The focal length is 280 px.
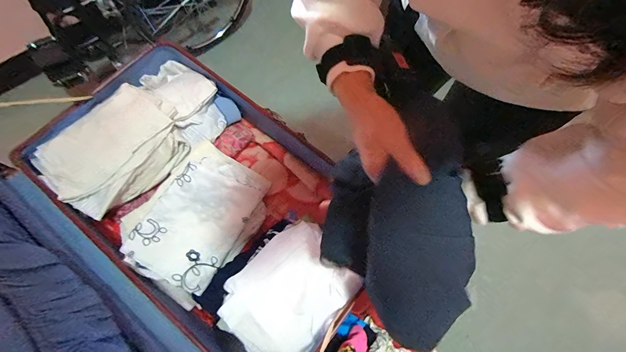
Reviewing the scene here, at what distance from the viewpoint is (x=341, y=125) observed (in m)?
1.462

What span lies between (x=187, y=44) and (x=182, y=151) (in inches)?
41.17

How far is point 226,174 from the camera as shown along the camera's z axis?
0.641m

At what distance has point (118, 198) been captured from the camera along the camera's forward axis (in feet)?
2.037

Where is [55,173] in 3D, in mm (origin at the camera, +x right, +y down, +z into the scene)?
(-540, -6, 597)

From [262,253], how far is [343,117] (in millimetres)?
1030

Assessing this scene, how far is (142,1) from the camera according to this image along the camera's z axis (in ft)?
3.738

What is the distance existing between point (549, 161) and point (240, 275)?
52.3 centimetres

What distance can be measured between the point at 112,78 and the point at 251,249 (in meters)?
0.516

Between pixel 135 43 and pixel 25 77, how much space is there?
0.645 meters

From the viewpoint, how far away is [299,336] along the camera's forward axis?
51.8 centimetres

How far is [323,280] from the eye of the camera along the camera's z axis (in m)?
0.565

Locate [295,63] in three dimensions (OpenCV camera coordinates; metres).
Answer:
(-0.094, -0.604, 1.536)

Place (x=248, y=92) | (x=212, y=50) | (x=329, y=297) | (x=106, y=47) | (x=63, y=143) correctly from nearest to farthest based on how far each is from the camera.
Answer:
(x=329, y=297), (x=63, y=143), (x=106, y=47), (x=212, y=50), (x=248, y=92)

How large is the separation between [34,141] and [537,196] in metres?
0.906

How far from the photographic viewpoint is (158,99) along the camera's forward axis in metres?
0.691

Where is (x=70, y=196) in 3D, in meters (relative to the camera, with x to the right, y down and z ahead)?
(-0.491, 0.042, 0.577)

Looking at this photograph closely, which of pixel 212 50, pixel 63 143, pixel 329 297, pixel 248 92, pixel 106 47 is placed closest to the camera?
pixel 329 297

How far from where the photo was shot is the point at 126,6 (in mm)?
1115

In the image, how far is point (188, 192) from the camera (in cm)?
60.2

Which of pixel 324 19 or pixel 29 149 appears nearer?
pixel 324 19

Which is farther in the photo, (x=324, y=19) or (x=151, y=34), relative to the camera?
(x=151, y=34)

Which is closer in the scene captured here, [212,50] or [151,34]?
[151,34]
